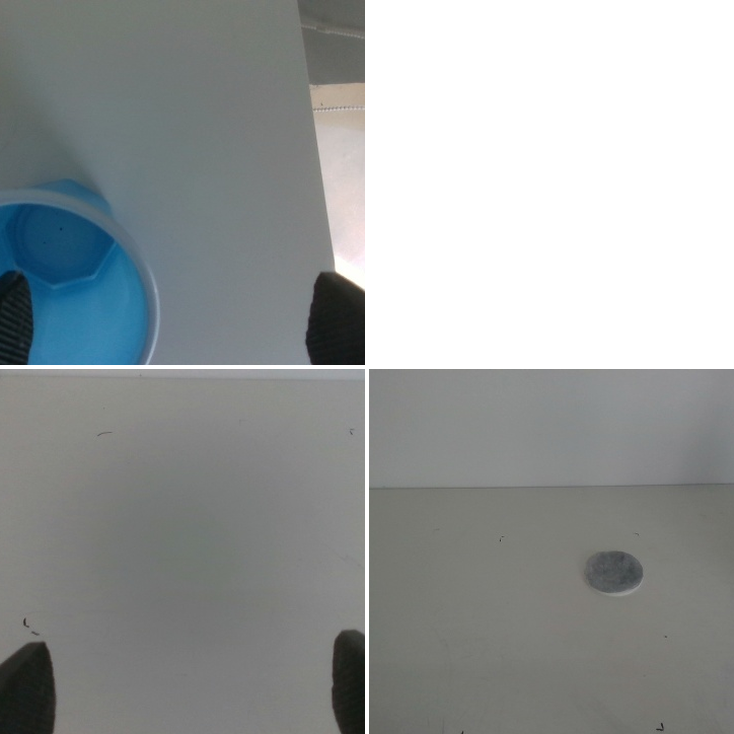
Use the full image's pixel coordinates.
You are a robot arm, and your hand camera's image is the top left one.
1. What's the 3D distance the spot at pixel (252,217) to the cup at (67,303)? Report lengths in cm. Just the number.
9.0
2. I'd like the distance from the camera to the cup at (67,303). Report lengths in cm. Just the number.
18.7
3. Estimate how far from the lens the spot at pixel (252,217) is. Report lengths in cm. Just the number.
21.1
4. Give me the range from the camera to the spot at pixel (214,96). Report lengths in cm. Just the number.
19.8
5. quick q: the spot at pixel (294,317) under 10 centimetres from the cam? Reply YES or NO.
NO
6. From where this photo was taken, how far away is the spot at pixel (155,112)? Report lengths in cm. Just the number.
19.5
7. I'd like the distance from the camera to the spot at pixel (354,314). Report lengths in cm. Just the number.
10.0
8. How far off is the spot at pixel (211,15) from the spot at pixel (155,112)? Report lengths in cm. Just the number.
4.5
